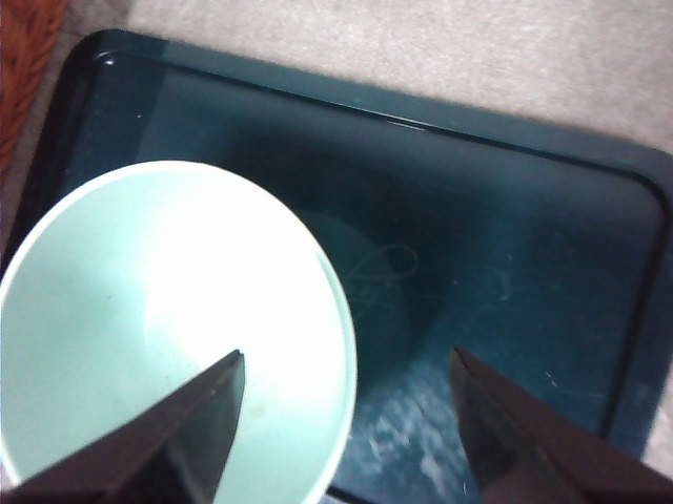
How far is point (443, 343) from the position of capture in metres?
0.17

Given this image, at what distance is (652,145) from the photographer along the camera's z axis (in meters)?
0.17

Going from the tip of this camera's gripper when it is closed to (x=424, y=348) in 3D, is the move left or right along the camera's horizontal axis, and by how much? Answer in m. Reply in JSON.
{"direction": "right", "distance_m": 0.029}

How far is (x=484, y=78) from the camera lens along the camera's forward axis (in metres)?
0.18

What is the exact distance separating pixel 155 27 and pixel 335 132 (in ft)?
0.33

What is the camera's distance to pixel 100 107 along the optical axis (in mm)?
215

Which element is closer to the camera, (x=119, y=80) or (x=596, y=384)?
(x=596, y=384)

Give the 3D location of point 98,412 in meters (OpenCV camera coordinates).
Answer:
(-0.090, 0.059, 0.173)

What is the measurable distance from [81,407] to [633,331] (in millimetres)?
193

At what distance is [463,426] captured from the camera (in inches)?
4.29

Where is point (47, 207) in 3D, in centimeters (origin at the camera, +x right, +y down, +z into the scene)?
(-13.5, -2.0, 21.7)

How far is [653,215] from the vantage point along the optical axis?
162mm

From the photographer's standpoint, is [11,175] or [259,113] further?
[11,175]

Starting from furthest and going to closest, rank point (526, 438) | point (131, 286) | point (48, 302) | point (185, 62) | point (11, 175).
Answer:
point (11, 175), point (185, 62), point (131, 286), point (48, 302), point (526, 438)

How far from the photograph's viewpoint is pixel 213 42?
20.8 centimetres

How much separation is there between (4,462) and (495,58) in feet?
0.71

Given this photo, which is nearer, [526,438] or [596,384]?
[526,438]

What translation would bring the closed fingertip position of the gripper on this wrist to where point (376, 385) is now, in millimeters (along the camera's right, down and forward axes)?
(11, 22, 56)

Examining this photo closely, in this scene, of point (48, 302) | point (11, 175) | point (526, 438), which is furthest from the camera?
point (11, 175)

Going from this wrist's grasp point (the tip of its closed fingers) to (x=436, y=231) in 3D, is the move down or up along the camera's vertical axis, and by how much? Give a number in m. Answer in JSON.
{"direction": "up", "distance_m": 0.037}

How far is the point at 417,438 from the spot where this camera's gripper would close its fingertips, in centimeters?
7.0

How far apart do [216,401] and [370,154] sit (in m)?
0.12

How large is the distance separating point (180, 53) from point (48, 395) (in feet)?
0.47

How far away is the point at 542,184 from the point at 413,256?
5.3cm

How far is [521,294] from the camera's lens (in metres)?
0.17

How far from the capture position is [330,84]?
189 millimetres

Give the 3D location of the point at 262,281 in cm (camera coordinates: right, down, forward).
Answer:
(-3.2, 1.2, 18.5)
